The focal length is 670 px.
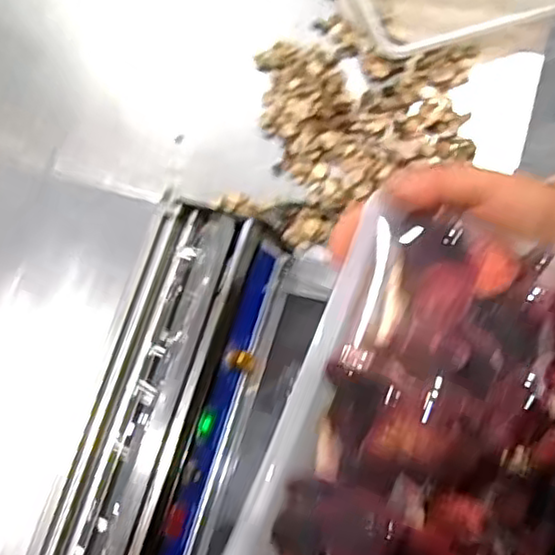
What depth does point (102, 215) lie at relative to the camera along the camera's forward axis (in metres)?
0.647

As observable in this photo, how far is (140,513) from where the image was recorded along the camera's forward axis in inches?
21.04

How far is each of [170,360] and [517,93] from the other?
1.590ft

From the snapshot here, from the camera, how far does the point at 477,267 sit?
1.085 feet

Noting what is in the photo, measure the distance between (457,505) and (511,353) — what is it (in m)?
0.084

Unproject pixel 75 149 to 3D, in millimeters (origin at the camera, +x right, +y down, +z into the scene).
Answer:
(-218, -133, 806)

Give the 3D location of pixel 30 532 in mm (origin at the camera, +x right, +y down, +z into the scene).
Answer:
(-204, 214, 557)

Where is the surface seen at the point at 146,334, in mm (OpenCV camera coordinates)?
(-107, 51, 576)

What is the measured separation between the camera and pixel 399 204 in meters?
0.348

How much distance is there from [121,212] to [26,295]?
114 mm

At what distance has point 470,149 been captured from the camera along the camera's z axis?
28.86 inches

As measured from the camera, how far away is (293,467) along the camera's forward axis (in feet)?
1.012

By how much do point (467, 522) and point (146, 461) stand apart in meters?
0.328

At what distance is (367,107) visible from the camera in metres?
0.763

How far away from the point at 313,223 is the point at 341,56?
208mm

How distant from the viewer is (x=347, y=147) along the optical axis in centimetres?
74.8

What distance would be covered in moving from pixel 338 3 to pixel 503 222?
54.3cm

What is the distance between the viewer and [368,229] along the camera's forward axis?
0.349 m
